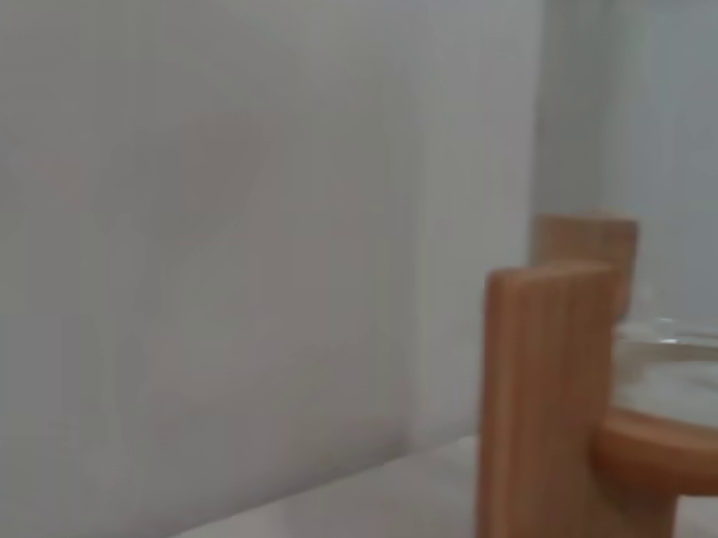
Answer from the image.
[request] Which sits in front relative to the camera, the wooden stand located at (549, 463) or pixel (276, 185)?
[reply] the wooden stand located at (549, 463)
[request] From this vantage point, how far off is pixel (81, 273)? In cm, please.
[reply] 37.0 cm
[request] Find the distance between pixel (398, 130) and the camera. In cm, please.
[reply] 46.6 cm
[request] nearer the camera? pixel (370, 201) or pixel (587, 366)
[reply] pixel (587, 366)
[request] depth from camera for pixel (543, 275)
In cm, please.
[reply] 23.7 cm
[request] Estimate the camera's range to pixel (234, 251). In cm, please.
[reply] 41.5 cm
